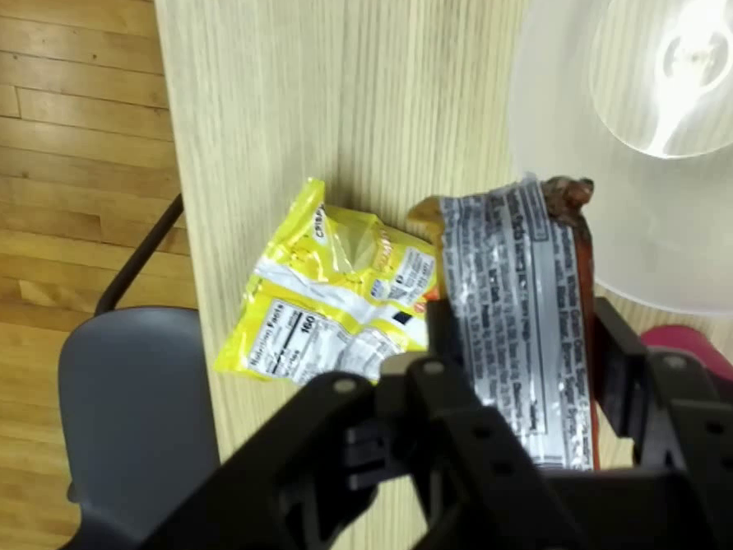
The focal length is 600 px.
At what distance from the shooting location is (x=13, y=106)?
1.133m

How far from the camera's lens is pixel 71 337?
2.565 feet

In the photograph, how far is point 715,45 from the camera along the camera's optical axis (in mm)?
289

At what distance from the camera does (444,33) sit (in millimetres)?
305

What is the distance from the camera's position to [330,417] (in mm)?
111

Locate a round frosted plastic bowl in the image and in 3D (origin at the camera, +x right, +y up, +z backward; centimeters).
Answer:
[701,229], at (17.5, 2.4, -30.2)

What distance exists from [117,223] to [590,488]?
1.254 m

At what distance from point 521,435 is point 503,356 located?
0.021m

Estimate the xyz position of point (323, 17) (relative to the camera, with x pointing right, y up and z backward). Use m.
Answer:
(-0.021, 0.132, -0.309)

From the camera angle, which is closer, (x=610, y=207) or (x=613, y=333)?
(x=613, y=333)

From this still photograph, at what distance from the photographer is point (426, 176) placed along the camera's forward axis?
1.121 feet

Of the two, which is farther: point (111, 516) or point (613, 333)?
point (111, 516)

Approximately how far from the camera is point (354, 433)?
11.7 centimetres

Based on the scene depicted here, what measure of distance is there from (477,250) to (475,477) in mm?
80

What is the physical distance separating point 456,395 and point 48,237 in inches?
52.09

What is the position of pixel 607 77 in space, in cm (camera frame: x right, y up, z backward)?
(12.5, 10.2, -30.3)

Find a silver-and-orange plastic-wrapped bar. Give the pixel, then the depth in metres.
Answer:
[519,321], 0.151 metres

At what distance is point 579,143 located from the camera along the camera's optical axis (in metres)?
0.308

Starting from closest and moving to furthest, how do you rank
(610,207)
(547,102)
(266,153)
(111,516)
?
(547,102) → (610,207) → (266,153) → (111,516)
